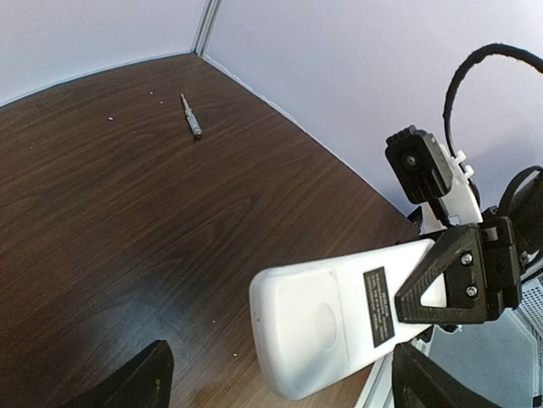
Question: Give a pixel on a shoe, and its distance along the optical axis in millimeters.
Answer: This photo doesn't show any shoe.

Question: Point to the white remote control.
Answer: (322,327)

